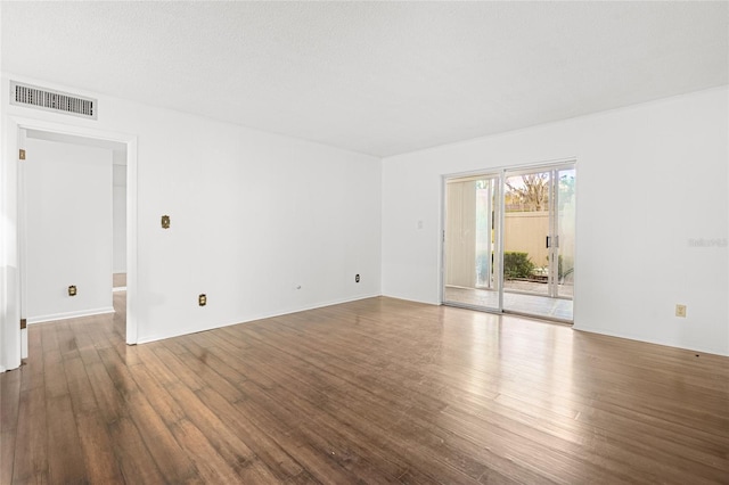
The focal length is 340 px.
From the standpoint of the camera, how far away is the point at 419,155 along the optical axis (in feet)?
19.5

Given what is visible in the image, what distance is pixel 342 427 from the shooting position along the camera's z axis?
211cm

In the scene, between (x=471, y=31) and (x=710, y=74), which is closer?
(x=471, y=31)

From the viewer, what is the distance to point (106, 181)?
5125 millimetres

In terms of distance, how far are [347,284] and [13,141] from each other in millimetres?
4394

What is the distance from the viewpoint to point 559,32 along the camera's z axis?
2348 mm

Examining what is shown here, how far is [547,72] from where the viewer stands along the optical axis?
9.68 feet

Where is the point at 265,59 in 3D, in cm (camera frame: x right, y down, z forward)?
(-79, -147, 274)

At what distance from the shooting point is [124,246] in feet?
27.6

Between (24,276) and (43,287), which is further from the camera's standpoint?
(43,287)

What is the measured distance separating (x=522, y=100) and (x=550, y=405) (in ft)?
9.66

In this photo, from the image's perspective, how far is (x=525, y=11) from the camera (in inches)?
83.6

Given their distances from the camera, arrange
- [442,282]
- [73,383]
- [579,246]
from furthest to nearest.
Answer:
1. [442,282]
2. [579,246]
3. [73,383]

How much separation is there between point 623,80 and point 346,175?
389 centimetres

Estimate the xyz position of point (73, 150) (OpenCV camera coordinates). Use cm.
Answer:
(-414, -130, 484)

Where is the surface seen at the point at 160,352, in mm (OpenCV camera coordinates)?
(-2052, 1103, 3420)

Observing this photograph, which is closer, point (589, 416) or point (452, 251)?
point (589, 416)

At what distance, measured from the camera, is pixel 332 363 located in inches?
124

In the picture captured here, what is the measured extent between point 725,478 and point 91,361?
4580 mm

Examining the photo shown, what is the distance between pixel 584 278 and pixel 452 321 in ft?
5.56

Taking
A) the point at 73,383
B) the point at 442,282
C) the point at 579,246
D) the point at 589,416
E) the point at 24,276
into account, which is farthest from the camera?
the point at 442,282

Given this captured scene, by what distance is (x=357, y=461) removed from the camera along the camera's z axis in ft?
5.87

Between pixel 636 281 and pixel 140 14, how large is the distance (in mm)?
5139
